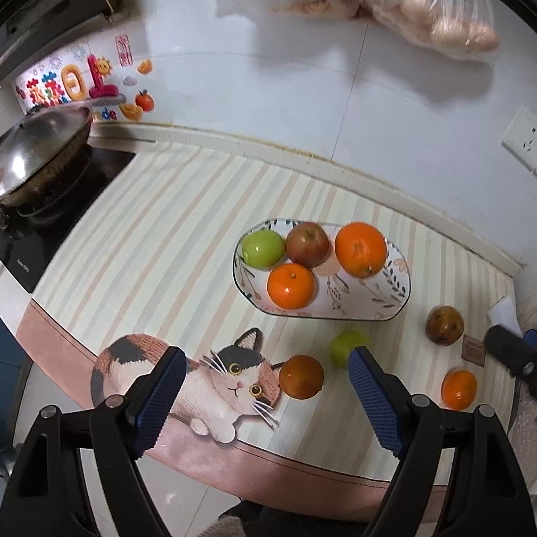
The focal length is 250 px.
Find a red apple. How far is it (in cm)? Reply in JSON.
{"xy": [307, 245], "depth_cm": 33.4}
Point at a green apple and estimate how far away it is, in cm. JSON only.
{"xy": [264, 249], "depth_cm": 33.6}
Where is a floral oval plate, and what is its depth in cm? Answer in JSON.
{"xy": [392, 289], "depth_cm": 36.9}
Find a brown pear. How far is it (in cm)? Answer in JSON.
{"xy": [445, 325], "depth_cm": 30.2}
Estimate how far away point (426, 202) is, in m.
0.417
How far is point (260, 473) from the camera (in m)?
0.259
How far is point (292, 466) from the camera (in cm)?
26.5
